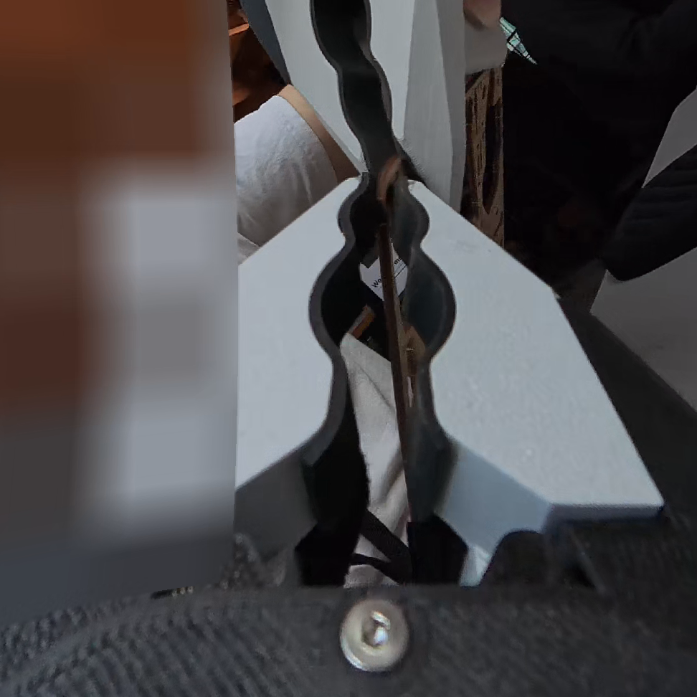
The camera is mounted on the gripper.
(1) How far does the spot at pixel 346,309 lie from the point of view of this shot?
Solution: 4.3 in.
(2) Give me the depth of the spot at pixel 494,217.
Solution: 6.7 in.
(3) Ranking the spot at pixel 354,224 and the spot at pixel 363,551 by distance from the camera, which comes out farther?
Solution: The spot at pixel 363,551.
